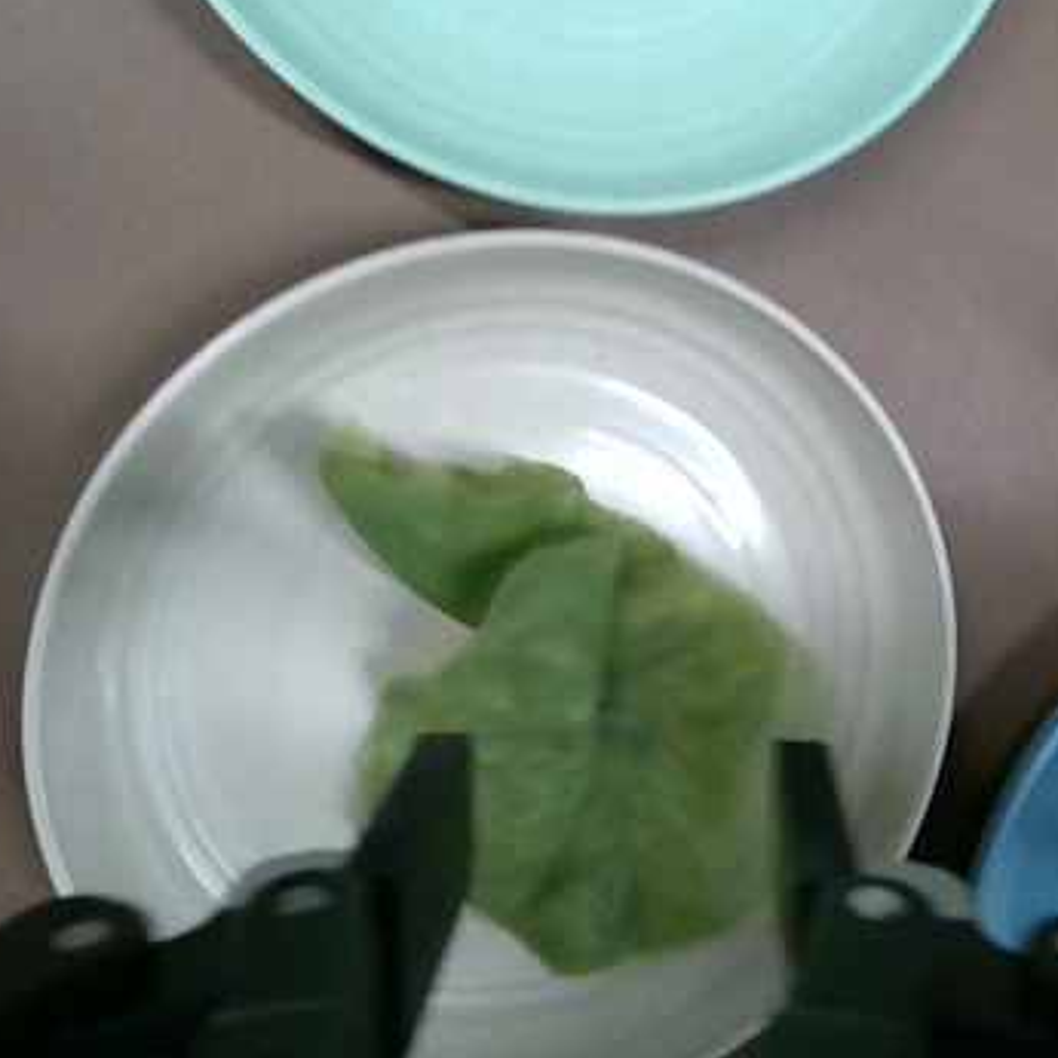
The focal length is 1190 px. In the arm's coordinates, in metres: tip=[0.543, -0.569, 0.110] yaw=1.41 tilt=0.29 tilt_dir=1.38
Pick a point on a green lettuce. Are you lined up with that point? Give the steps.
Green lettuce: at (584, 734)
Spot straight below the gripper: (522, 644)
Offset right in the image ≈ 0.014 m
Offset up in the image ≈ -0.023 m
Image right, in the arm's axes = (cos(yaw), sin(yaw)) = (cos(1.41), sin(1.41)) = (0.160, 0.987)
Image up, in the arm's axes = (-sin(yaw), cos(yaw)) = (-0.987, 0.160)
Move = offset right * image right + offset up * image up = 0.014 * (0.160, 0.987) + (-0.023) * (-0.987, 0.160) = (0.025, 0.010) m
Target = tip + move = (0.543, -0.569) + (0.025, 0.010) = (0.568, -0.559) m
Distance to move = sqrt(0.025^2 + 0.010^2) = 0.027 m
Lined up (within 0.02 m)? 0.027 >= 0.02, so no
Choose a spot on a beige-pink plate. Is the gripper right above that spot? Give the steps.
Beige-pink plate: at (194, 624)
Spot straight below the gripper: (522, 644)
Offset right in the image ≈ -0.066 m
Offset up in the image ≈ 0.009 m
Image right, in the arm's axes = (cos(yaw), sin(yaw)) = (cos(1.41), sin(1.41)) = (0.160, 0.987)
Image up, in the arm's axes = (-sin(yaw), cos(yaw)) = (-0.987, 0.160)
Move = offset right * image right + offset up * image up = -0.066 * (0.160, 0.987) + 0.009 * (-0.987, 0.160) = (-0.019, -0.064) m
Target = tip + move = (0.543, -0.569) + (-0.019, -0.064) = (0.524, -0.633) m
Distance to move = sqrt((-0.019)^2 + (-0.064)^2) = 0.067 m
Lined up (within 0.02 m)? 0.067 >= 0.02, so no
